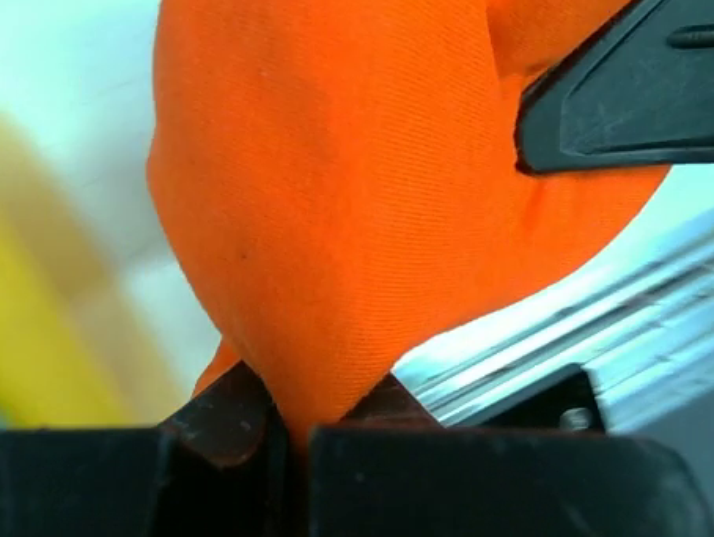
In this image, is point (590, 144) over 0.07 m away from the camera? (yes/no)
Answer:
yes
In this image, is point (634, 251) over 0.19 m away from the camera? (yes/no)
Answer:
yes
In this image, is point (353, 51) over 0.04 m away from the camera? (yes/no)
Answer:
yes
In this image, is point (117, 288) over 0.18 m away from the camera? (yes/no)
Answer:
yes
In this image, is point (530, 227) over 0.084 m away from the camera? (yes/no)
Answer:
yes
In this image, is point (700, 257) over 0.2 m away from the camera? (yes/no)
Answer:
yes
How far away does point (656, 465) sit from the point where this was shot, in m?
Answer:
Roughly 0.03 m from the viewpoint.
